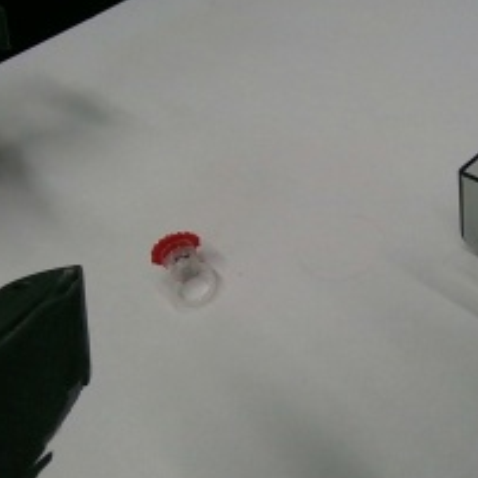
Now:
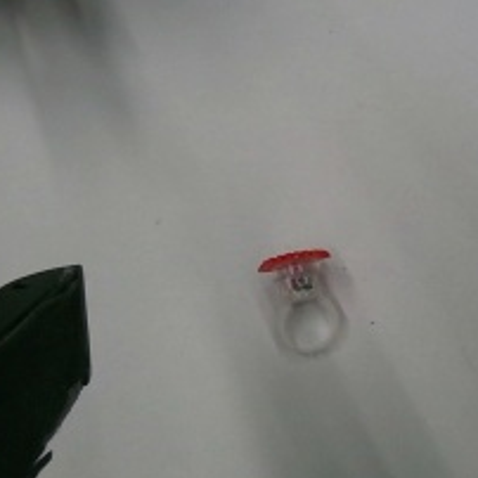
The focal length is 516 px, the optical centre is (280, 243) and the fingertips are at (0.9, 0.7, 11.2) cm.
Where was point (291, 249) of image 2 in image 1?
[168, 234]
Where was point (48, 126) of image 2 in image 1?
out of view
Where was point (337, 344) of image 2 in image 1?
[217, 293]
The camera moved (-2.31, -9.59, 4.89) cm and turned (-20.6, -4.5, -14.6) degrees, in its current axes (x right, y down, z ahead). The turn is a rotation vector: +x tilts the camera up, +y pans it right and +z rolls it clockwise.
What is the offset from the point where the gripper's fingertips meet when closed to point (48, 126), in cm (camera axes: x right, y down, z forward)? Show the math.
Match in image 1: out of view, so can't triangulate
Estimated depth ≈ 23.8 cm
Right of the camera = (x − centre x) × depth ÷ focal length = (48 − 280) × 23.8 ÷ 516 = -10.7 cm
Down from the camera = (y − centre y) × depth ÷ focal length = (126 − 243) × 23.8 ÷ 516 = -5.4 cm
Offset = (right, down, depth) − fingertips = (-10.7, -5.4, 23.8) − (0.9, 0.7, 11.2) = (-11.6, -6.1, 12.6) cm
Between the fingers? no
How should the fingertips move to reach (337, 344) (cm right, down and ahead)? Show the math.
Match in image 1: (217, 293)
Lens distortion: small
Without the rotation = (217, 293) rotated by (20.6, 4.5, 14.6) degrees = (270, 93)
Disparity in y = 93 − 344 = -251 px
Pixels from centre = 93 − 243 = -150 px
Depth = (focal length × move down − pixels from centre × move ahead) ÷ disparity = (516 × (-9.59) − (-150) × 4.89) ÷ (-251) = (-4948.44 − (-733.5)) ÷ (-251) = -4214.94 ÷ (-251) = 16.8 cm
Right of the camera = (x − centre x) × depth ÷ focal length = (337 − 280) × 16.8 ÷ 516 = 1.9 cm
Down from the camera = (y − centre y) × depth ÷ focal length = (344 − 243) × 16.8 ÷ 516 = 3.3 cm
Offset = (right, down, depth) − fingertips = (1.9, 3.3, 16.8) − (0.9, 0.7, 11.2) = (1.0, 2.6, 5.6) cm
Between the fingers? no
